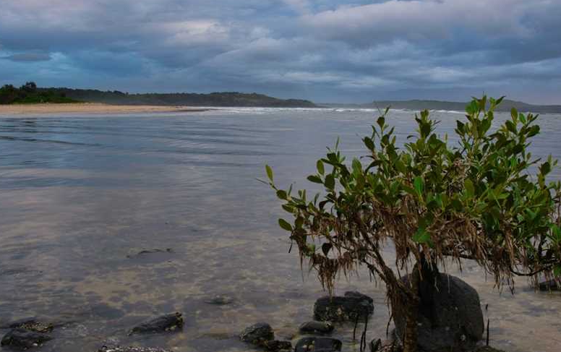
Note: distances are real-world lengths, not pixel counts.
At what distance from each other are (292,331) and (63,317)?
2654 millimetres

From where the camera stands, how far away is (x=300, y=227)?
189 inches

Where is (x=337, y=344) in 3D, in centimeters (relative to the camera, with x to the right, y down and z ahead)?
(59, 173, 564)

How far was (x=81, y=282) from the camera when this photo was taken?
7462mm

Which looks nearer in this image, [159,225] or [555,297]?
[555,297]

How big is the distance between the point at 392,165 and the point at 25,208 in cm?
923

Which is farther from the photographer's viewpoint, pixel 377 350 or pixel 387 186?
pixel 377 350

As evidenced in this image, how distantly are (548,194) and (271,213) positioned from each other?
7.40m

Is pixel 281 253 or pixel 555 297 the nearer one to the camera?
pixel 555 297

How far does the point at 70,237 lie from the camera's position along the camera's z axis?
9446mm

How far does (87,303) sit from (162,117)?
153 feet

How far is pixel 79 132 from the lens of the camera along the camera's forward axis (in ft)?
106

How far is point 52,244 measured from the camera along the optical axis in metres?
8.99

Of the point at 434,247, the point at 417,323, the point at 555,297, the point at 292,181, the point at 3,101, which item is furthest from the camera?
the point at 3,101

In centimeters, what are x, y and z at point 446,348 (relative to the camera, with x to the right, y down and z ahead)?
(165, 171, 541)

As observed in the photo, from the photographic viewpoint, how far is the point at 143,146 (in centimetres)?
2468

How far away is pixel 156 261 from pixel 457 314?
4.65 meters

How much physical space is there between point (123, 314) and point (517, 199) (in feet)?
15.1

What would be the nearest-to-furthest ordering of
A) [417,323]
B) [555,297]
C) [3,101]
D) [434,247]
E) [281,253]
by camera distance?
[434,247]
[417,323]
[555,297]
[281,253]
[3,101]

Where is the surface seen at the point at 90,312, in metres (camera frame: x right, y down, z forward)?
(-2.26, 1.62, 6.56)

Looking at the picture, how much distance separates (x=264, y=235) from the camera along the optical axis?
9.81 metres

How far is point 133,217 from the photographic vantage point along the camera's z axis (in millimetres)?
10925

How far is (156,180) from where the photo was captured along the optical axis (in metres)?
15.3
